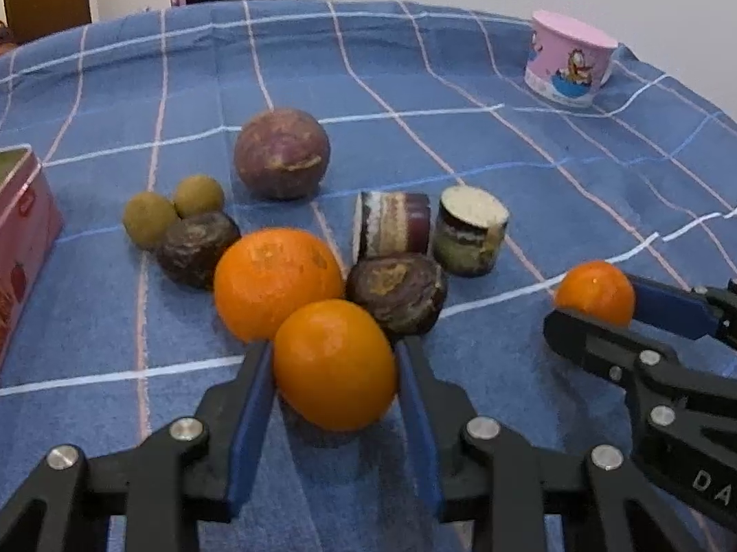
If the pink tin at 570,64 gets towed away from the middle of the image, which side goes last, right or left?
left
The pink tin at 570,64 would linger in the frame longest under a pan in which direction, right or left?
right
